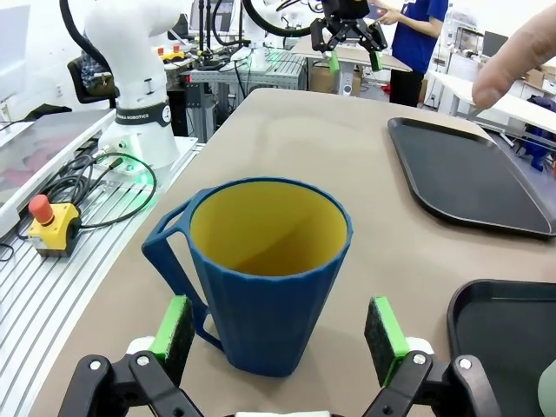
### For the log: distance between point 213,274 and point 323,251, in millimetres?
72 mm

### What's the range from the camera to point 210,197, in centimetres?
16 cm

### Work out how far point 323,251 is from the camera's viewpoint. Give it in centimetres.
18 cm

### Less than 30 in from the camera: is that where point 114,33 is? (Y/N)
Y

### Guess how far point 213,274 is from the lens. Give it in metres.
0.13 m

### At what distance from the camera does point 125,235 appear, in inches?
20 in

